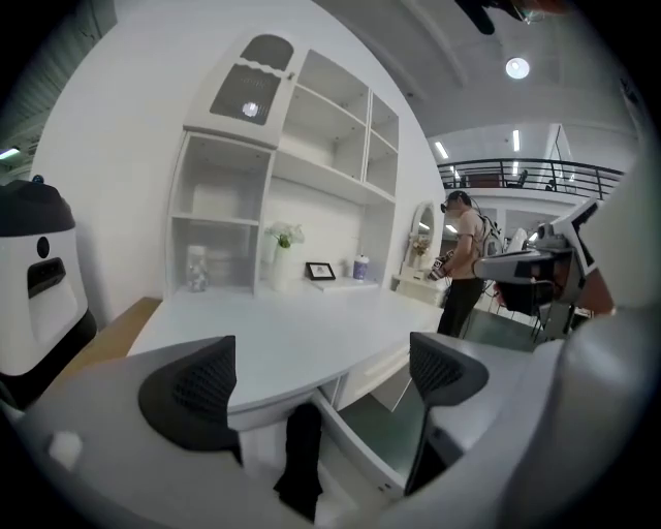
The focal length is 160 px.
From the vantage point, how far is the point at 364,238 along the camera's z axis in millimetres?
1018

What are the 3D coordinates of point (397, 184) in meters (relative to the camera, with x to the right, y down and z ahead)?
(0.406, -0.452, 0.813)

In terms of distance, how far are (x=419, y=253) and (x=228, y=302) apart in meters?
1.538

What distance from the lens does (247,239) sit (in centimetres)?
64.5

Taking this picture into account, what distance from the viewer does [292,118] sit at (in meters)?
0.592

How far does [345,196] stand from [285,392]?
0.913 metres

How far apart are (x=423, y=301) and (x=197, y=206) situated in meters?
1.610

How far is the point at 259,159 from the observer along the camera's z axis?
45.9cm

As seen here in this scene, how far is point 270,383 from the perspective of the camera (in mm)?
189

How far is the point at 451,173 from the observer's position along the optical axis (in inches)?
142.94

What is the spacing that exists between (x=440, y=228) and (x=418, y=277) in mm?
1364

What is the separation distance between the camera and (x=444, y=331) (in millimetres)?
1059

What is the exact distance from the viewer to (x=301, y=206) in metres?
0.770

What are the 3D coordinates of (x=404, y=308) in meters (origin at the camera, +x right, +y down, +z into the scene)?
(0.315, 0.193, 0.587)

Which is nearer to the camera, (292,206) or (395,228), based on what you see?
(292,206)

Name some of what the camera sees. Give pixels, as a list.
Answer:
- black umbrella (302, 460)

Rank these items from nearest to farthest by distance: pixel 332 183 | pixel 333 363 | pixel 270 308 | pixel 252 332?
pixel 333 363 → pixel 252 332 → pixel 270 308 → pixel 332 183

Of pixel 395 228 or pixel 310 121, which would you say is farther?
pixel 395 228
